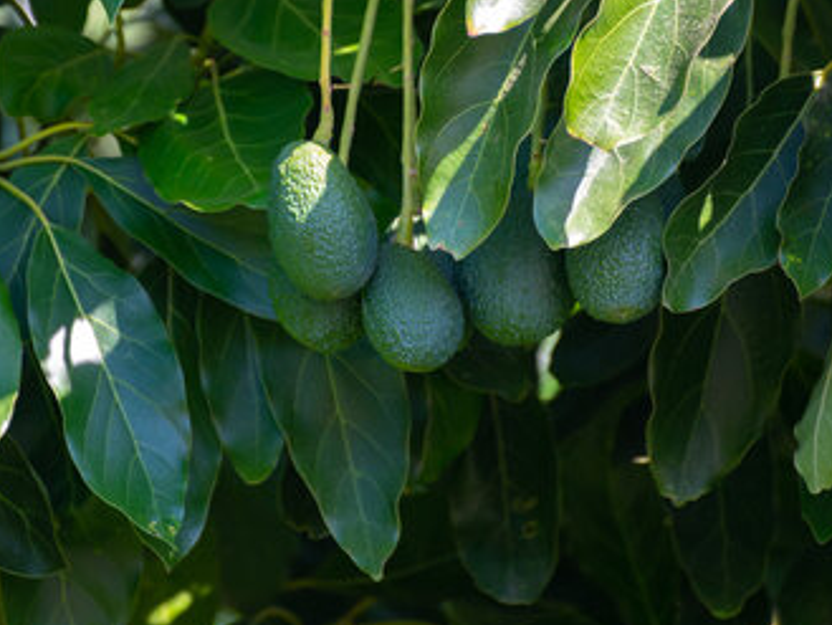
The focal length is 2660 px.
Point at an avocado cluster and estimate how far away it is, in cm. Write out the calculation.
Pixel: (431, 284)
Opposite edges: (274, 254), (658, 294)
Apparent size = √((658 - 274)² + (294 - 254)²) = 386 px
Physical size ≈ 22.6 cm
Distance = focal length · physical size / apparent size = 2660 · 22.6 / 386 = 155.7 cm
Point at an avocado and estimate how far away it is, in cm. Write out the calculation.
Pixel: (319, 223)
Opposite edges: (297, 142), (342, 297)
Apparent size = √((342 - 297)² + (297 - 142)²) = 161 px
Physical size ≈ 9.2 cm
Distance = focal length · physical size / apparent size = 2660 · 9.2 / 161 = 152.0 cm
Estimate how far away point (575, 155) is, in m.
1.520
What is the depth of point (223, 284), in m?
1.758
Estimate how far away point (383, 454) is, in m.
1.740
